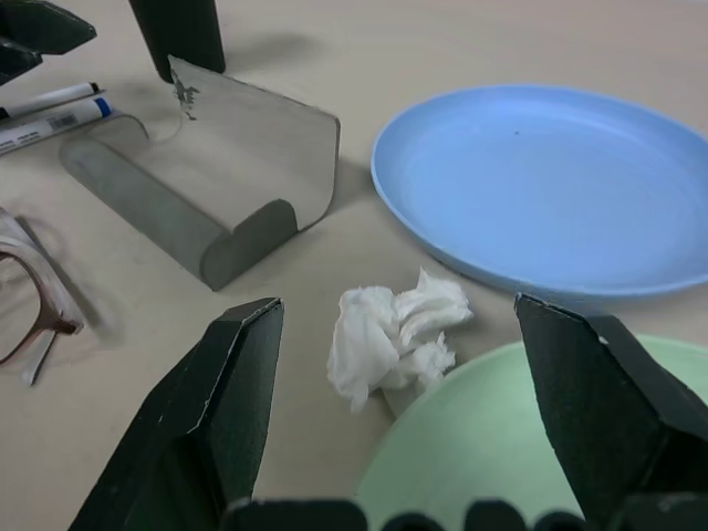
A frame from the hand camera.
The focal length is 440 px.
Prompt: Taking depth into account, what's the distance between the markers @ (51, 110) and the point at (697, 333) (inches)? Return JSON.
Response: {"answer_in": 16.4}

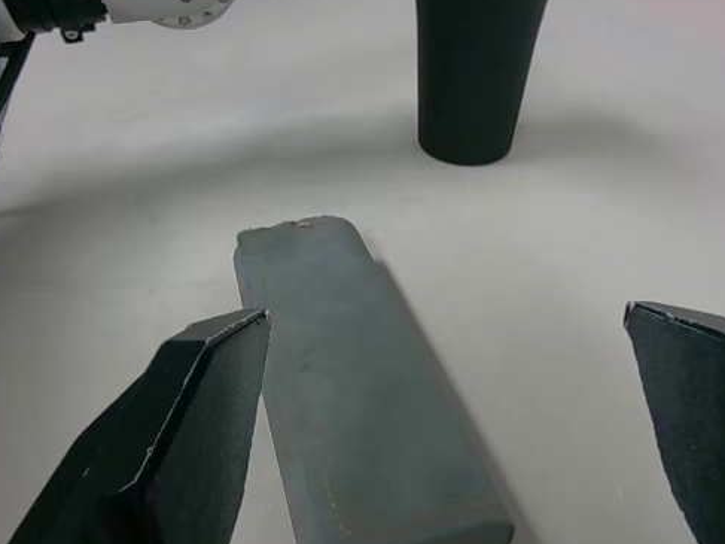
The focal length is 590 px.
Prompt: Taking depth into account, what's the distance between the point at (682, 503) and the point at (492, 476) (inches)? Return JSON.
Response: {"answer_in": 4.1}

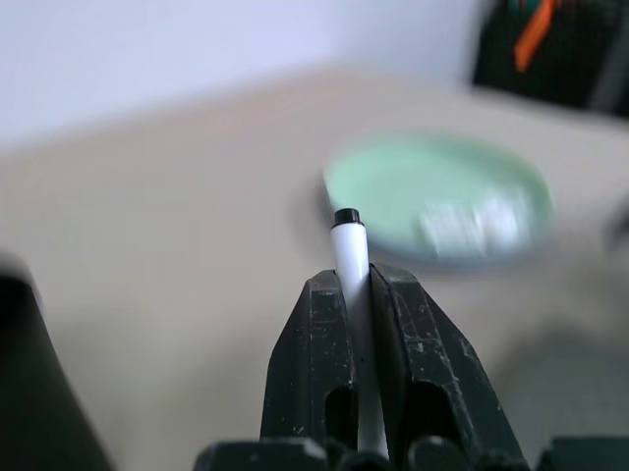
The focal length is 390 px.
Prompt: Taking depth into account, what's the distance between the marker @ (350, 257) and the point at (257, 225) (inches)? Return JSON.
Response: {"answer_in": 9.9}

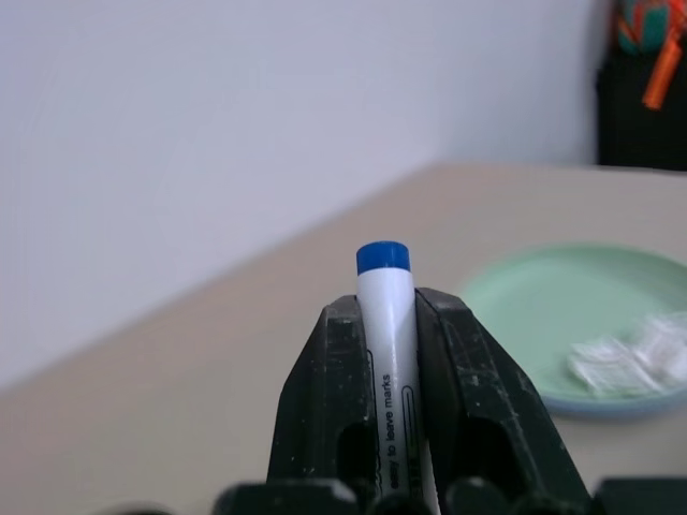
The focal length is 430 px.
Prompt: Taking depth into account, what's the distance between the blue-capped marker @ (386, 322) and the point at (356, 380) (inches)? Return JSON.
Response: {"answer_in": 0.9}

